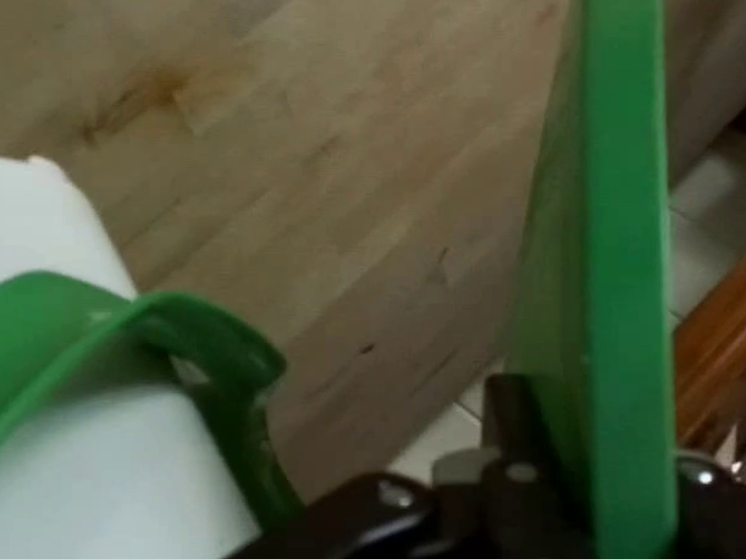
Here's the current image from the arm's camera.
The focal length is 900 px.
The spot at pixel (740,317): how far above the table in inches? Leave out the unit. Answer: 5.4
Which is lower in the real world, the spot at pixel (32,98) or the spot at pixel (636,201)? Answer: spot at pixel (32,98)
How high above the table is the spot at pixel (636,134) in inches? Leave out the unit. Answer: 7.4
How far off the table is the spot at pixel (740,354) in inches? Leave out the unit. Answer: 5.8
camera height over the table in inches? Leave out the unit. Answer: 9.4
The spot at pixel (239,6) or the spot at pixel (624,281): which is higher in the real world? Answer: spot at pixel (624,281)
